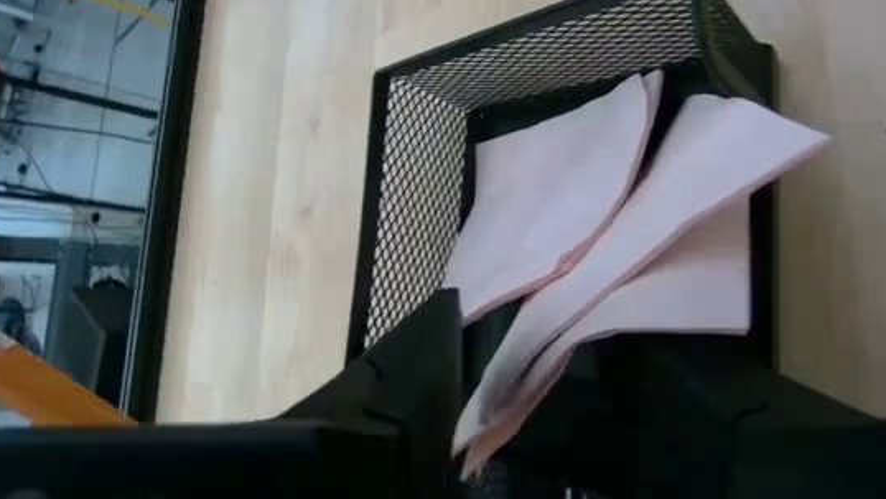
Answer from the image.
- the organizer at 419,190 lateral position vs fingertips: Left: 27 millimetres.
- the organizer at 419,190 vertical offset from gripper line, end-effector frame: Up: 5 millimetres.
- gripper approach offset of the organizer at 419,190: 60 millimetres.
